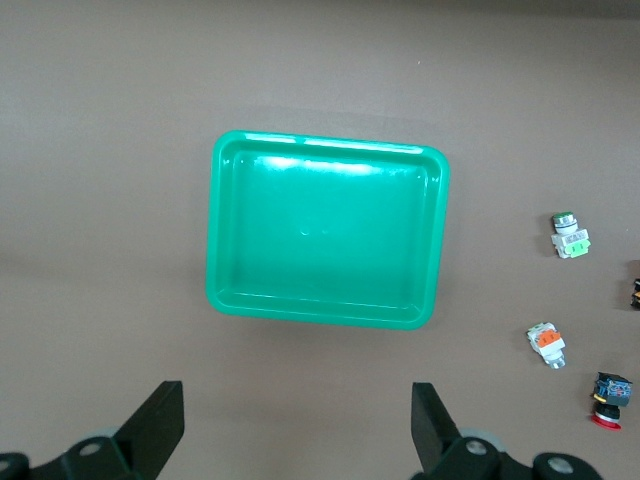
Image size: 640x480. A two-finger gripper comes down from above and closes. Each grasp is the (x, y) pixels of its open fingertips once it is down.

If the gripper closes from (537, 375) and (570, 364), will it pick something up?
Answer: No

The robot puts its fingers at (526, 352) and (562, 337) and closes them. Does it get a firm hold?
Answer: Yes

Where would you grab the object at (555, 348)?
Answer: [[528, 361], [550, 312]]

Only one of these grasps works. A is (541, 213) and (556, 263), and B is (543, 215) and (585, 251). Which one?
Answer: B

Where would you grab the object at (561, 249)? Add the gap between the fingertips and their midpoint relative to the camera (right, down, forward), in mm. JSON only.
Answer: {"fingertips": [[546, 238], [585, 227]], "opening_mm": 59, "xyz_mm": [356, -16, 564]}

